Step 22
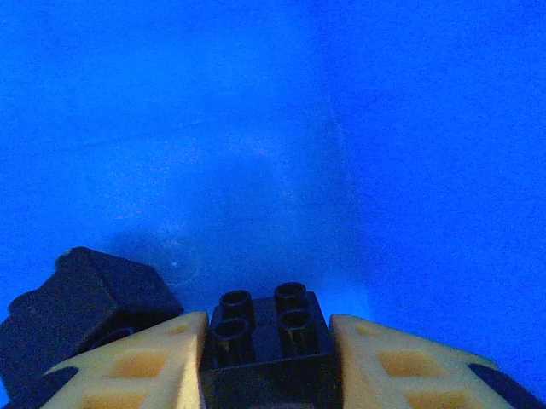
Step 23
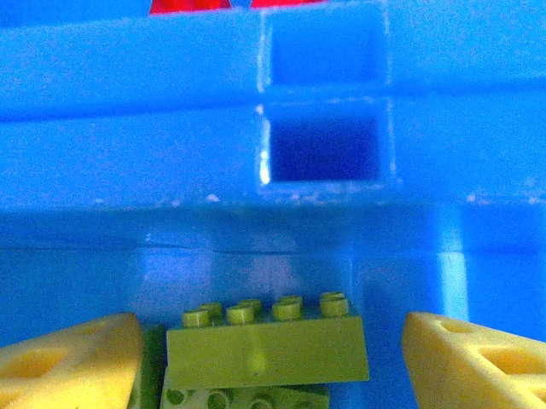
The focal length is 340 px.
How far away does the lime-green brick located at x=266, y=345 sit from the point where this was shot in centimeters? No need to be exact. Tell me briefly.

I'd say 10 centimeters.

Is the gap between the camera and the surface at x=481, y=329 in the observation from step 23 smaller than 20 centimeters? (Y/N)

Y

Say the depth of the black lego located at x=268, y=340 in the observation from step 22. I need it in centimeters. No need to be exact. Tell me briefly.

Roughly 9 centimeters.

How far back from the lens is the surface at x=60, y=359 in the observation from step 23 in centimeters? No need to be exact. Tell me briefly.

Estimated at 7 centimeters.

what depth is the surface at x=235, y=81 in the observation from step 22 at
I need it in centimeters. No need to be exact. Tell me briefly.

Depth: 11 centimeters.

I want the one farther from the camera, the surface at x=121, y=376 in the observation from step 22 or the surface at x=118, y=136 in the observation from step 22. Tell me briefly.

The farther one is the surface at x=118, y=136 in the observation from step 22.

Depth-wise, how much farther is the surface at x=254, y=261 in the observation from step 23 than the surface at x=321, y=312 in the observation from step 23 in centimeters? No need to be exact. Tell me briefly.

By about 3 centimeters.

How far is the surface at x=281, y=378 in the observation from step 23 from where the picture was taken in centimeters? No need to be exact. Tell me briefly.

10 centimeters.

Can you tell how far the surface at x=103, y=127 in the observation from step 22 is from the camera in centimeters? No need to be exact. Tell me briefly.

Close to 11 centimeters.

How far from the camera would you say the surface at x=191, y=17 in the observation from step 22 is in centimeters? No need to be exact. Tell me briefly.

Approximately 11 centimeters.

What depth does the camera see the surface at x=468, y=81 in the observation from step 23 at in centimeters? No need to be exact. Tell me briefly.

Depth: 3 centimeters.

